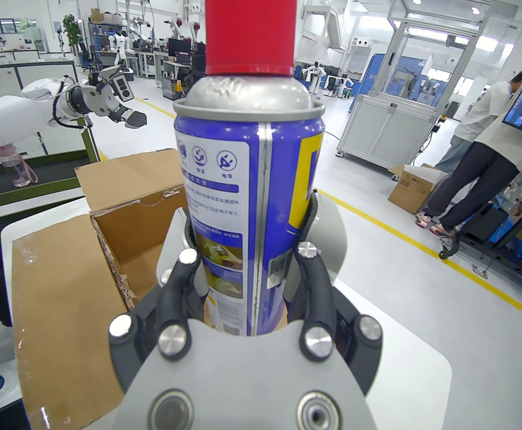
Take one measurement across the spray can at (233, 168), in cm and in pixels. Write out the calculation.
True size ≈ 5.6 cm
Edges: (181, 168), (316, 168)
Apparent size = 316 − 181 = 135 px
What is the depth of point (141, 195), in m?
0.402
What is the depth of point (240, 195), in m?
0.075
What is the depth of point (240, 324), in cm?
11.7
